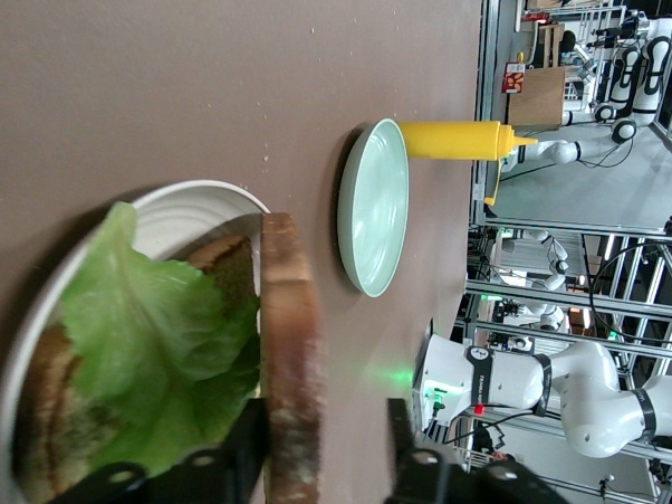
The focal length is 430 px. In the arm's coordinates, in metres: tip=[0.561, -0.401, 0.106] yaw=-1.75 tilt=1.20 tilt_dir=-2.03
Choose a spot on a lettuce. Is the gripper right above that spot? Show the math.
Lettuce: at (161, 342)
Going straight down, the gripper lands at: (176, 380)
Offset right in the picture ~ 0.000 m
Offset up in the picture ~ 0.019 m
Picture right, in the arm's axes = (cos(yaw), sin(yaw)) = (cos(-1.75), sin(-1.75)) = (-0.178, -0.984)
Picture up, in the arm's axes = (-sin(yaw), cos(yaw)) = (0.984, -0.178)
Move = offset right * picture right + offset up * picture up = 0.000 * (-0.178, -0.984) + 0.019 * (0.984, -0.178) = (0.019, -0.003) m
New position = tip + move = (0.561, -0.401) + (0.019, -0.003) = (0.580, -0.404) m
Distance to move = sqrt(0.019**2 + (-0.003)**2) = 0.019 m
Lined up (within 0.02 m)? 0.019 < 0.02, so yes
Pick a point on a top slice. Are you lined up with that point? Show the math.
Top slice: at (289, 353)
Going straight down, the gripper lands at: (176, 380)
Offset right in the picture ~ -0.012 m (measured in the arm's xy plane; from this camera angle, the point appears right of the landing spot)
Offset up in the picture ~ 0.035 m
Picture right, in the arm's axes = (cos(yaw), sin(yaw)) = (cos(-1.75), sin(-1.75)) = (-0.178, -0.984)
Picture up, in the arm's axes = (-sin(yaw), cos(yaw)) = (0.984, -0.178)
Move = offset right * picture right + offset up * picture up = -0.012 * (-0.178, -0.984) + 0.035 * (0.984, -0.178) = (0.037, 0.006) m
New position = tip + move = (0.561, -0.401) + (0.037, 0.006) = (0.598, -0.395) m
Distance to move = sqrt(0.037**2 + 0.006**2) = 0.037 m
Lined up (within 0.02 m)? 0.037 >= 0.02, so no
